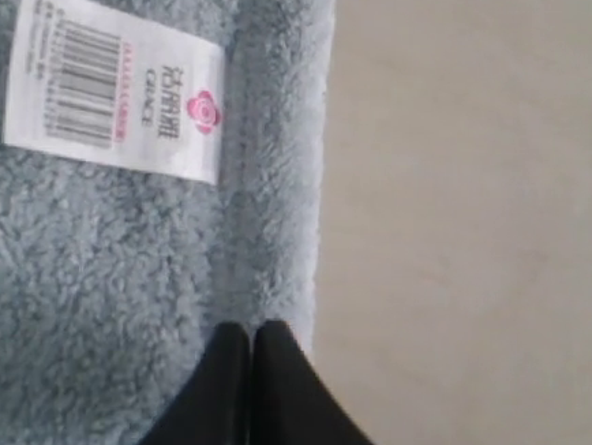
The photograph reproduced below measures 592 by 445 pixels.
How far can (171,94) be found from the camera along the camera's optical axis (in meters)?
0.135

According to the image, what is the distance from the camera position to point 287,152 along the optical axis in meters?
0.143

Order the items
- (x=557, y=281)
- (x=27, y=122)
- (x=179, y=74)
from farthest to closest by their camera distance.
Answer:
(x=557, y=281) > (x=179, y=74) > (x=27, y=122)

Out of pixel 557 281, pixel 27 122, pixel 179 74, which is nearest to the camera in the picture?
pixel 27 122

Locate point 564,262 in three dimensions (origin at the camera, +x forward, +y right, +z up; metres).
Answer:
(0.157, 0.060, -0.009)

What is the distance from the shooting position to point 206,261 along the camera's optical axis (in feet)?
0.452

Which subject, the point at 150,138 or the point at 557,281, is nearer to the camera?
the point at 150,138

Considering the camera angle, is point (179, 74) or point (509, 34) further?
point (509, 34)

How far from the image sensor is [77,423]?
0.129 metres

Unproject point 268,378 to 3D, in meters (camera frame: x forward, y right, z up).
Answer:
(0.096, -0.004, -0.022)

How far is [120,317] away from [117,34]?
56 millimetres

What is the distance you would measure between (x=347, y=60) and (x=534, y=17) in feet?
0.158

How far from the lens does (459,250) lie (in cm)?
15.1

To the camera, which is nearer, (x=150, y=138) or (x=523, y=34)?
(x=150, y=138)

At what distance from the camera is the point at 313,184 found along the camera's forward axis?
14.4 centimetres

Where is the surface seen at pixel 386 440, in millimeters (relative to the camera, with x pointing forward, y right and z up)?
(143, 19, -45)

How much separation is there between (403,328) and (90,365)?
6.5cm

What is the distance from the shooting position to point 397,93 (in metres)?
0.152

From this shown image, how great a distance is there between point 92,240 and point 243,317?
3.4 centimetres

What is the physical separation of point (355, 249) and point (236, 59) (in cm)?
4.8

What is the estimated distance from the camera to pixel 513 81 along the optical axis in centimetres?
15.9

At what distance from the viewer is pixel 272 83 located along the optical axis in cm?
14.3

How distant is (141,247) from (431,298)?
6.3 centimetres
